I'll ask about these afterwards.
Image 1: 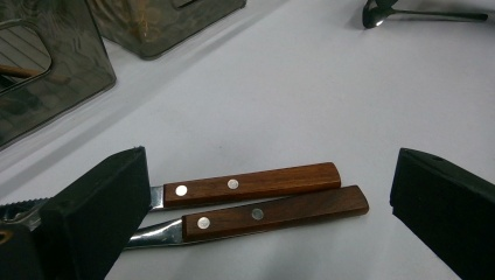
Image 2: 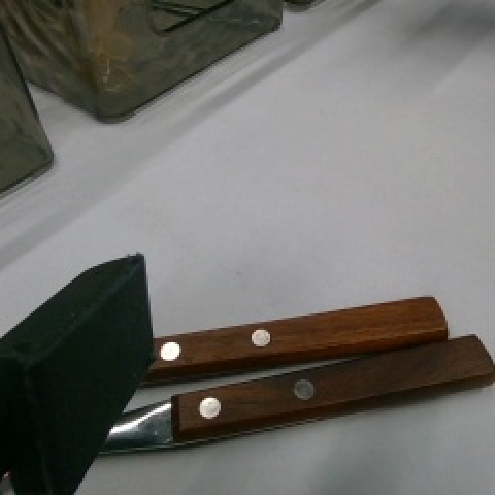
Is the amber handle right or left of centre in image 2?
Right
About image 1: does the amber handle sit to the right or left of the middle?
Right
